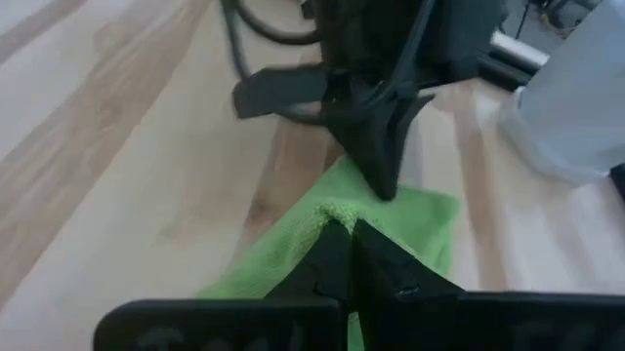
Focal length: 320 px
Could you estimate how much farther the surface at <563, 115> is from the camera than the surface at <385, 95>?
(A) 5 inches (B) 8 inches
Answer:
A
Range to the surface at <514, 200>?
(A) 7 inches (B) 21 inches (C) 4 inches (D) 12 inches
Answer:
D
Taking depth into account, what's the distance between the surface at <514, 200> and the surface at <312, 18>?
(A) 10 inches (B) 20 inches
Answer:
A
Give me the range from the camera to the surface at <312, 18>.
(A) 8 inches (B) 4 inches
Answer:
A
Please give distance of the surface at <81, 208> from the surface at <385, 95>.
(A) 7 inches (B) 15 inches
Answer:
A
